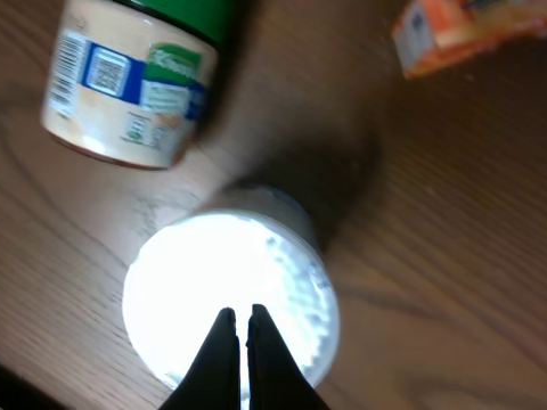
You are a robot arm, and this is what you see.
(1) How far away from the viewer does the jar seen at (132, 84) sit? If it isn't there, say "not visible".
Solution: In this image, the depth of the jar seen at (132, 84) is roughly 137 mm.
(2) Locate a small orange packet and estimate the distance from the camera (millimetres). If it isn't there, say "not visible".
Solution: (479, 27), 137 mm
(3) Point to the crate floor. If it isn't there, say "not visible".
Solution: not visible
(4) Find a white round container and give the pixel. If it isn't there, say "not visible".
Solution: (268, 273)
